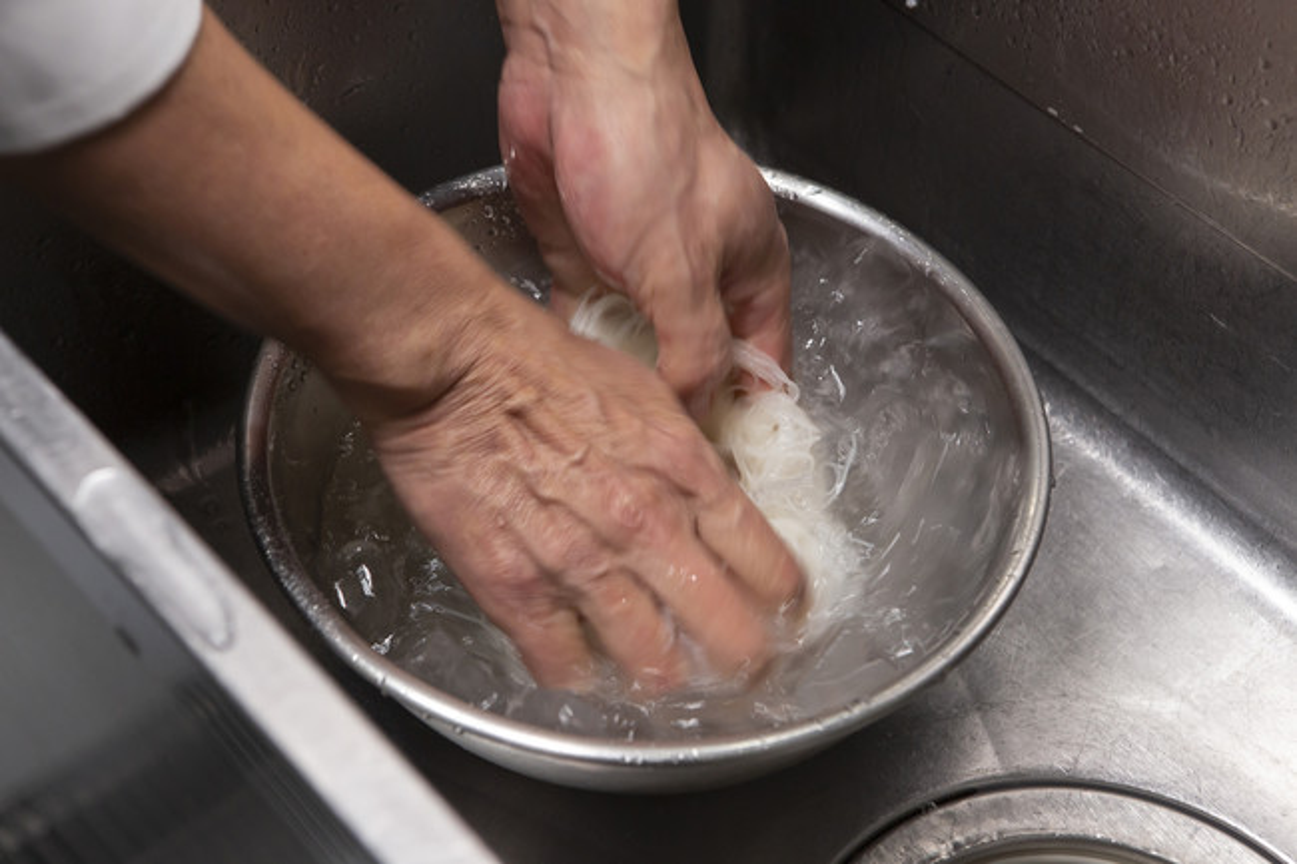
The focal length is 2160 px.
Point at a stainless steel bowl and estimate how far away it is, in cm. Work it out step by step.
Pixel: (900, 497)
Edges: (266, 557), (1044, 437)
Apparent size = √((1044 − 266)² + (557 − 437)²) = 787 px
True size ≈ 28.7 cm
Depth = focal length × true size ÷ apparent size = 2160 × 28.7 ÷ 787 = 78.8 cm
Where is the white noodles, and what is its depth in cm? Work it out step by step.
Pixel: (759, 453)
Edges: (611, 294), (859, 569)
Apparent size = √((859 − 611)² + (569 − 294)²) = 370 px
True size ≈ 13.8 cm
Depth = focal length × true size ÷ apparent size = 2160 × 13.8 ÷ 370 = 80.6 cm
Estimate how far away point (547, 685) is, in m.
0.727
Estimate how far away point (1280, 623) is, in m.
0.887
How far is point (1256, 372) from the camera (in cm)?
87.4
